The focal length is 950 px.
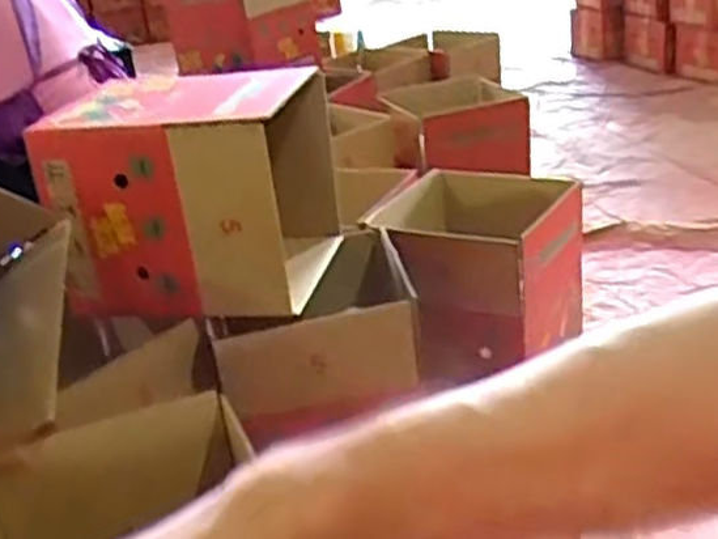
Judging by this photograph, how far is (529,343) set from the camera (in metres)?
1.527

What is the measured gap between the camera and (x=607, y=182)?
275.4 centimetres

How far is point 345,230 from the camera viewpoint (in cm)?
145.5

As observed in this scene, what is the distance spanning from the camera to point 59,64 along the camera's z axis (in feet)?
5.408

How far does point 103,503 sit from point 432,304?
2.045 ft

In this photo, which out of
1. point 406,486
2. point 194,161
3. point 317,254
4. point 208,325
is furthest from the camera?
point 317,254

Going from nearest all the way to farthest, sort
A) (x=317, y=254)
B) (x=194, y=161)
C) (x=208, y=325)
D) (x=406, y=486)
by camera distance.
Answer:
(x=406, y=486) < (x=194, y=161) < (x=208, y=325) < (x=317, y=254)

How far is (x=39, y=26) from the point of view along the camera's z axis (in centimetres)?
163.8

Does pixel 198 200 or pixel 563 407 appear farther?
pixel 198 200

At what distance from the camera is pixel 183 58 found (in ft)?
7.875

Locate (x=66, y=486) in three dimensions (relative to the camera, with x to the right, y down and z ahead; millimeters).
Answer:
(-304, 225, 996)

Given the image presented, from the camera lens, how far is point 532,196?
1516mm

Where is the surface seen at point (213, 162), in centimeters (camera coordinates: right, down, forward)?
(-17.0, -12.5, 111.5)

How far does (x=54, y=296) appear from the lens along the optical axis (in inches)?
41.37

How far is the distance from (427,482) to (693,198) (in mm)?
2572

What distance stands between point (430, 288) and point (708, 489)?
111.8 cm

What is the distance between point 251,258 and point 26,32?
72.8 centimetres

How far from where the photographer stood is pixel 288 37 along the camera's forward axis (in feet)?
7.744

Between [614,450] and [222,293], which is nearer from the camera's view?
[614,450]

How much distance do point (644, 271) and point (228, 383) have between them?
120.0 cm

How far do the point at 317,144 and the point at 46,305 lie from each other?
1.582 ft

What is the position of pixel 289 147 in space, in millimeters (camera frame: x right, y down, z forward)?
(-98, -172, 1341)

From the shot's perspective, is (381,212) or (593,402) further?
(381,212)
